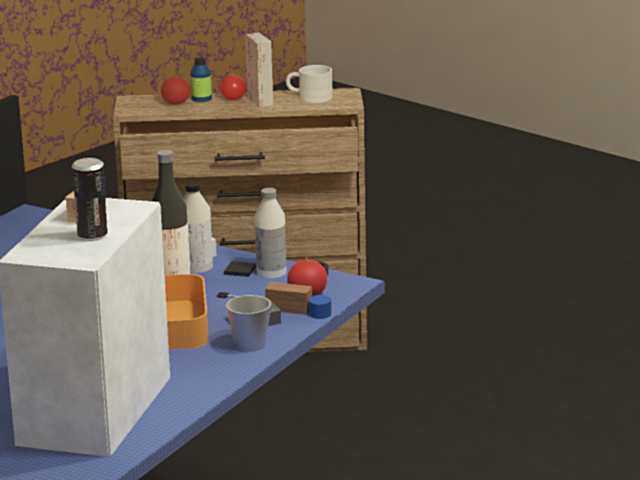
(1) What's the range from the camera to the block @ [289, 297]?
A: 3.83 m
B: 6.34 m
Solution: A
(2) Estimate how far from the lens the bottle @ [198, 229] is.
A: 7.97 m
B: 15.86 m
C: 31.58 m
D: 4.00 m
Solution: D
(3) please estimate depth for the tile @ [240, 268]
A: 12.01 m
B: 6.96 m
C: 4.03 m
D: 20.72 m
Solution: C
